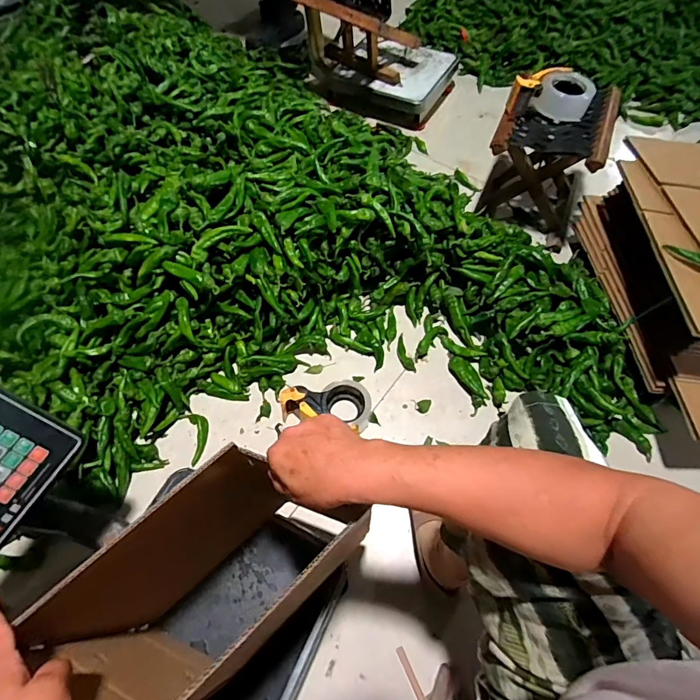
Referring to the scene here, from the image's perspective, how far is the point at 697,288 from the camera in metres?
0.718

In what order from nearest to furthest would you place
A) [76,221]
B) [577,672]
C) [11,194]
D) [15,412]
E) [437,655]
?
[577,672], [15,412], [437,655], [76,221], [11,194]

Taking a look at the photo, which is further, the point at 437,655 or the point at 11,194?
the point at 11,194

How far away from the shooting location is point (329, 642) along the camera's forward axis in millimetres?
680

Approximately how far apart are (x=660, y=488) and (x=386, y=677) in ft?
1.884

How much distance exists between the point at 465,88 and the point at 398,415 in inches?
44.14

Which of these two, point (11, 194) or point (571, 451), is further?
point (11, 194)

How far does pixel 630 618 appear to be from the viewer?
339 mm

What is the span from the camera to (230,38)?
1.484 metres

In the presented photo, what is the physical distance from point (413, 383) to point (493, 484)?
1.892ft

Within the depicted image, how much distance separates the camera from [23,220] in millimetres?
1030

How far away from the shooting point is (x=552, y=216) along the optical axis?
1009mm

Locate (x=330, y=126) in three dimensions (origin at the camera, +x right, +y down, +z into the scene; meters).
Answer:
(-0.045, -0.509, 0.965)

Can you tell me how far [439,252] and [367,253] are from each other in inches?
6.34

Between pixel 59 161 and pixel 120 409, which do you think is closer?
pixel 120 409

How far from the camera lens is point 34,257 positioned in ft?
2.980

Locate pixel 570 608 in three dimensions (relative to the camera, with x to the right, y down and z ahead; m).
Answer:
(0.185, 0.217, 0.355)

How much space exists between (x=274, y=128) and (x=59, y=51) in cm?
59.8

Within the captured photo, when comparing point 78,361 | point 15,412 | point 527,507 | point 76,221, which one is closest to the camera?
point 527,507

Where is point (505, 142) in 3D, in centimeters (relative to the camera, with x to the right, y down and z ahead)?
(32.1, -42.7, 87.3)

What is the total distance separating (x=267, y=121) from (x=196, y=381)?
59.3 cm

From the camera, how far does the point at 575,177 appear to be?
1121 mm

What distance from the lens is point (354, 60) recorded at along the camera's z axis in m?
1.259
